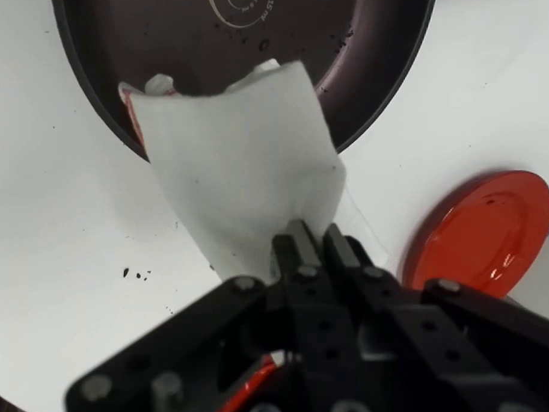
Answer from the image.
From the viewpoint of this photo, the point at (162, 358) is 90 mm away.
The z-distance from the camera to the point at (94, 278) is 433 mm.
Relative to the camera, the point at (103, 316) sits at a depth of 458 mm.
